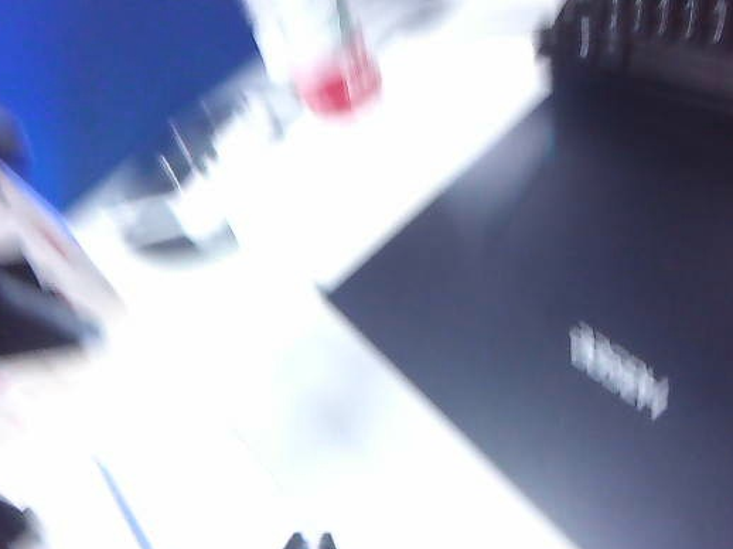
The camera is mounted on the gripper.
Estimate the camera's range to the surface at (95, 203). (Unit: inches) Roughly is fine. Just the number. 25
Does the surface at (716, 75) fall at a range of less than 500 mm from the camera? Yes.
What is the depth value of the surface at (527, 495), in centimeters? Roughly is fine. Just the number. 28
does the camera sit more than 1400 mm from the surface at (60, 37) No.
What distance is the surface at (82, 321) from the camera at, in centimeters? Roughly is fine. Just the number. 31
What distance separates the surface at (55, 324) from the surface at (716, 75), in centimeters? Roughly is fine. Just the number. 37
